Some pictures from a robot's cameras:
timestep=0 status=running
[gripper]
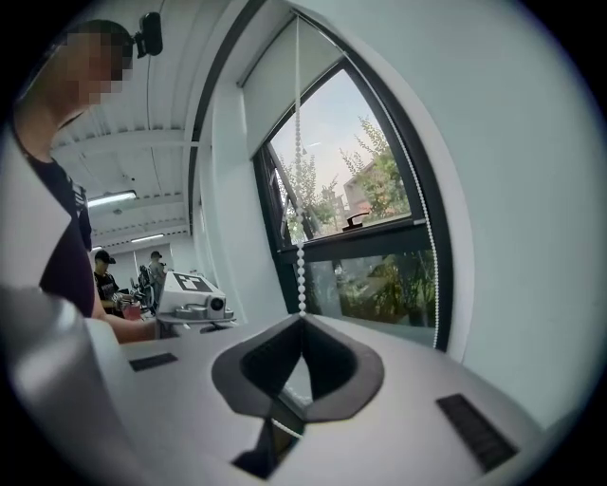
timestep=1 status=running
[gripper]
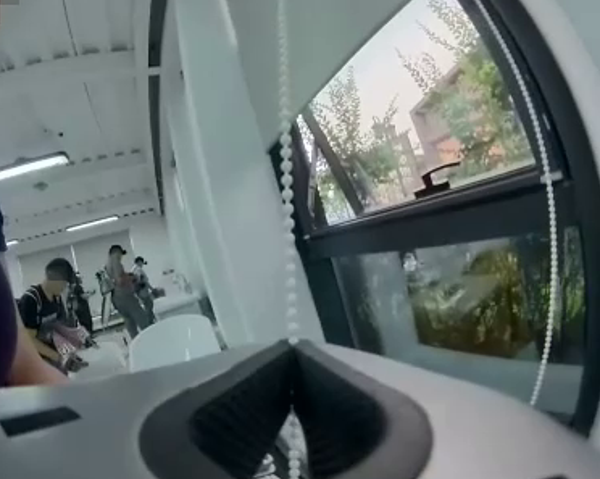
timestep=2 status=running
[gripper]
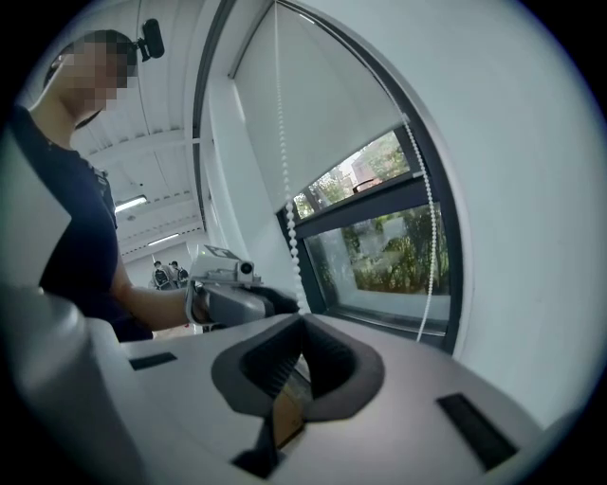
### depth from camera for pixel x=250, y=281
I'd estimate 19.4 centimeters.

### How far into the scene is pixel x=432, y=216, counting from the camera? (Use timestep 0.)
I'd estimate 26.3 centimeters.

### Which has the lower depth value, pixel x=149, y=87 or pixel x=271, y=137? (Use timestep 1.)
Pixel x=271, y=137.

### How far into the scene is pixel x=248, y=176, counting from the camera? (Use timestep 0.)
I'd estimate 76.9 centimeters.

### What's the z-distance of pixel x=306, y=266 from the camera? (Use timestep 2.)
I'd say 91.3 centimeters.

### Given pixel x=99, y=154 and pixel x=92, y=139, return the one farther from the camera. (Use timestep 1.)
Pixel x=99, y=154 is the more distant one.

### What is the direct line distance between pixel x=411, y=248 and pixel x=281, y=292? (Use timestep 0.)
They're about 69.6 centimeters apart.

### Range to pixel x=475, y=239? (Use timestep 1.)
Approximately 38.5 centimeters.

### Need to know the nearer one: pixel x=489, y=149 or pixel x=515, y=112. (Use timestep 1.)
The closer one is pixel x=515, y=112.

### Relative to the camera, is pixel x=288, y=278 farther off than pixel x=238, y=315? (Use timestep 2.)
yes

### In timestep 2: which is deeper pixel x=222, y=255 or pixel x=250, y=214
The more distant is pixel x=250, y=214.

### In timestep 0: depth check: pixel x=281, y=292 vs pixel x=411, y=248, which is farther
Pixel x=281, y=292 is the more distant one.

